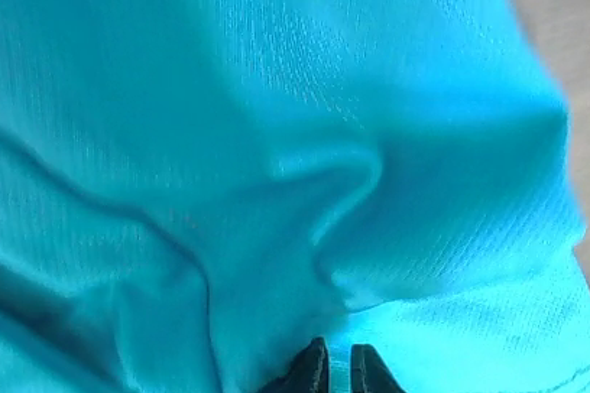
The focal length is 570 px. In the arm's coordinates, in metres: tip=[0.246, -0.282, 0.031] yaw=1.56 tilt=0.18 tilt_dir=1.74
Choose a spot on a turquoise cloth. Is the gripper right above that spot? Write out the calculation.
Turquoise cloth: at (191, 150)
Where the gripper would land: (336, 317)
Gap right in the picture ≈ -0.028 m
Gap up in the picture ≈ 0.058 m
Picture right, in the arm's axes = (cos(yaw), sin(yaw)) = (cos(1.56), sin(1.56)) = (0.011, 1.000)
Picture up, in the arm's axes = (-sin(yaw), cos(yaw)) = (-1.000, 0.011)
Move = gap right × picture right + gap up × picture up = -0.028 × (0.011, 1.000) + 0.058 × (-1.000, 0.011) = (-0.058, -0.027) m
New position = tip + move = (0.246, -0.282) + (-0.058, -0.027) = (0.188, -0.309) m
Distance to move = √((-0.058)² + (-0.027)²) = 0.064 m
Lined up (within 0.02 m)? 0.064 ≥ 0.02, so no
